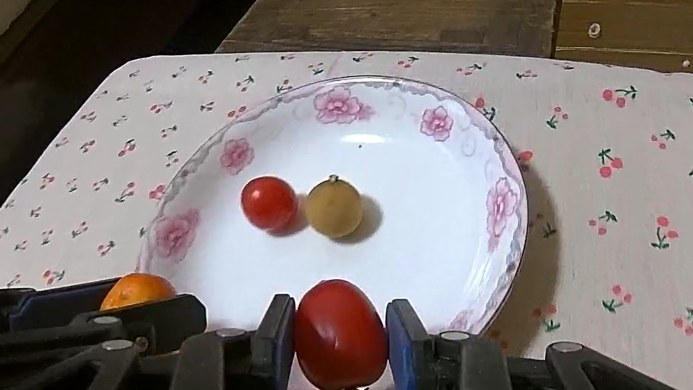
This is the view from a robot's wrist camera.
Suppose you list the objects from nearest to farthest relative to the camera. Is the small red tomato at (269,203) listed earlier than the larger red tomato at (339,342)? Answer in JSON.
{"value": "no"}
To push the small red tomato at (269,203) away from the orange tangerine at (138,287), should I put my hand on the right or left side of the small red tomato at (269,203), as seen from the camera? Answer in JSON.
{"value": "left"}
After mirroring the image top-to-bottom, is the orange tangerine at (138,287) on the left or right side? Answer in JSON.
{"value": "left"}
